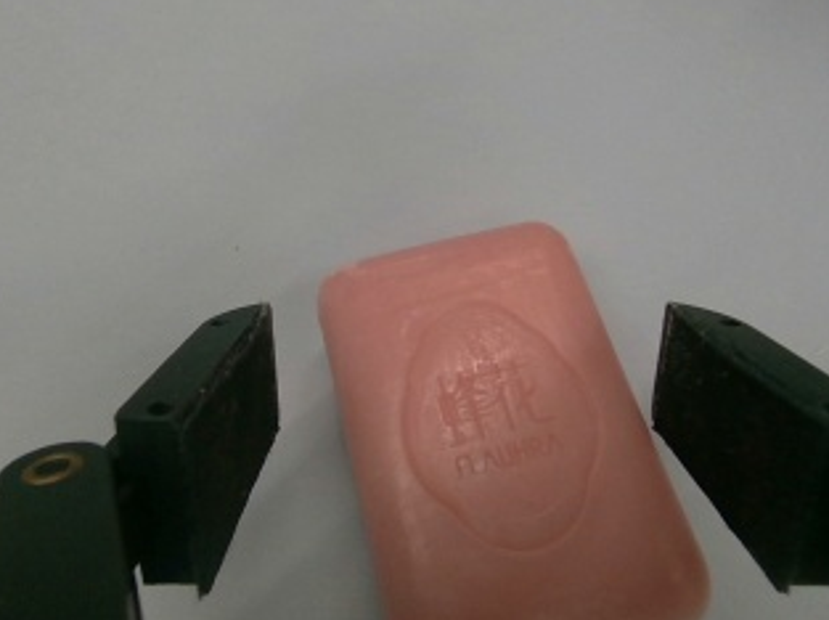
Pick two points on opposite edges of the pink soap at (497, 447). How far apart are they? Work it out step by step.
True size ≈ 5.0 cm
Endpoints: (358, 479), (639, 415)
Size in the image = √((639 − 358)² + (479 − 415)²) = 288 px
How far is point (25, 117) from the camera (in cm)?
16.8
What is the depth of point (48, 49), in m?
0.18
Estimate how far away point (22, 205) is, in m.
0.15
